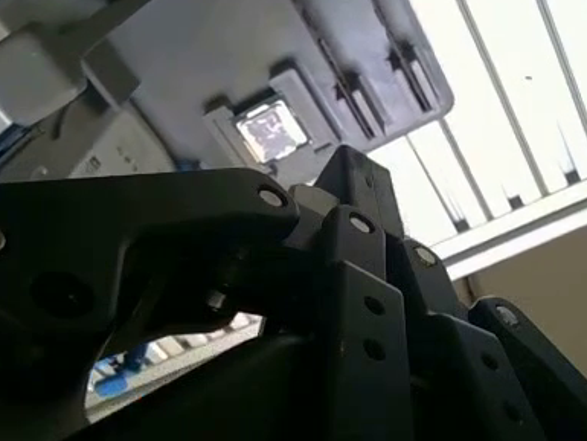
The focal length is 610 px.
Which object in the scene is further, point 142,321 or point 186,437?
point 142,321

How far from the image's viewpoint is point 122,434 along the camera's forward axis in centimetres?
6.5

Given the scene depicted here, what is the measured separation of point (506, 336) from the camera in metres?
0.10

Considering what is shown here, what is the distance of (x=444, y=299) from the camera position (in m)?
0.11

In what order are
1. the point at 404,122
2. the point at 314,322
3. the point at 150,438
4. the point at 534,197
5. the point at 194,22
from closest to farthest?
the point at 150,438
the point at 314,322
the point at 194,22
the point at 404,122
the point at 534,197

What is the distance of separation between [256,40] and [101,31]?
0.351 ft

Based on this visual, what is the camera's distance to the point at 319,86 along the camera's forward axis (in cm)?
35.3

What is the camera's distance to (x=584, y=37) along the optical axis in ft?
1.10

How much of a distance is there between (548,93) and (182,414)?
0.34 metres

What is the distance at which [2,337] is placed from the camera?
7.2 cm

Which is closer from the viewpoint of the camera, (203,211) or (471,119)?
(203,211)

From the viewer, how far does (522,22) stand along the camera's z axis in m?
0.33

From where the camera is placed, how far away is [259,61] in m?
0.35

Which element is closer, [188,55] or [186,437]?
[186,437]

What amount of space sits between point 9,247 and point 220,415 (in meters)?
0.03

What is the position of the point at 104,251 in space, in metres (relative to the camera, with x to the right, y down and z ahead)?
(-0.026, 0.004, 0.085)

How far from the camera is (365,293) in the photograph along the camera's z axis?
0.09 meters

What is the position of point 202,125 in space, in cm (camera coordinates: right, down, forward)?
(-5.6, -5.9, 37.4)

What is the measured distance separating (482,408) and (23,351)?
0.06 meters

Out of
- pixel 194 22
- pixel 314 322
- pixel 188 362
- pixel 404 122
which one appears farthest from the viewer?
pixel 188 362

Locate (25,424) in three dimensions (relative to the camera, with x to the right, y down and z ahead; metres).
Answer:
(-0.031, 0.024, 0.074)

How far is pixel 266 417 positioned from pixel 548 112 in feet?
1.12
